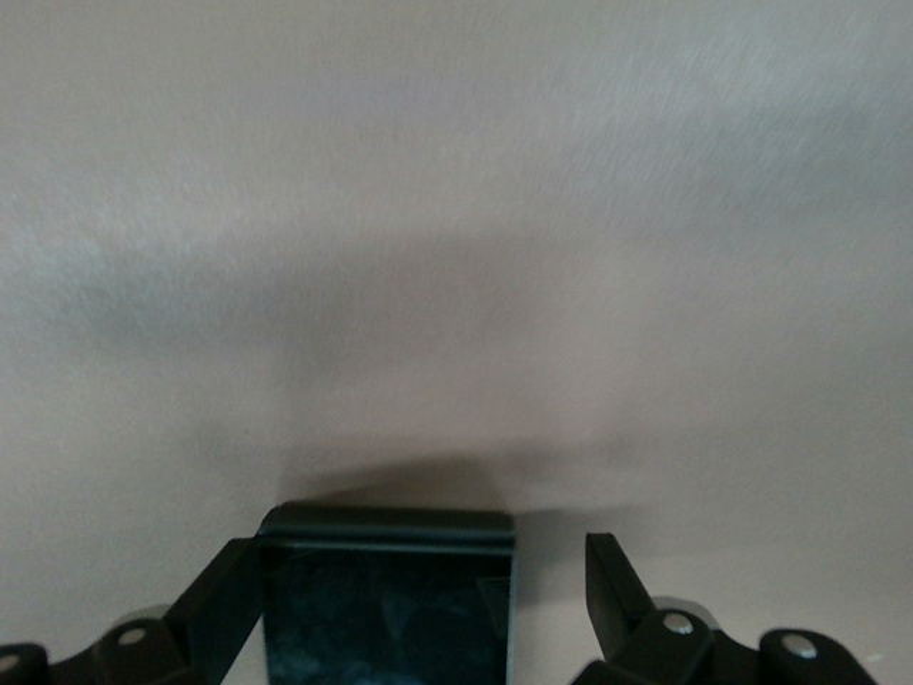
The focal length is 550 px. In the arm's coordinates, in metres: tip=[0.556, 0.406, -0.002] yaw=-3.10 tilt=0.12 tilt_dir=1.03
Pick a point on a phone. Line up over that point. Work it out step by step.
Phone: pixel (387, 598)
Spot straight below the gripper: (423, 545)
Error right in the image ≈ -0.008 m
Error up in the image ≈ -0.006 m
Image right, in the arm's axes = (cos(yaw), sin(yaw)) = (cos(-3.10), sin(-3.10)) = (-0.999, -0.042)
Image up, in the arm's axes = (-sin(yaw), cos(yaw)) = (0.042, -0.999)
Move = error right · image right + error up · image up = -0.008 · (-0.999, -0.042) + (-0.006) · (0.042, -0.999) = (0.008, 0.006) m
New position = tip + move = (0.556, 0.406) + (0.008, 0.006) = (0.564, 0.412) m
Length of the move = √(0.008² + 0.006²) = 0.010 m
Already lined up (within 0.02 m)? 0.010 < 0.02, so yes
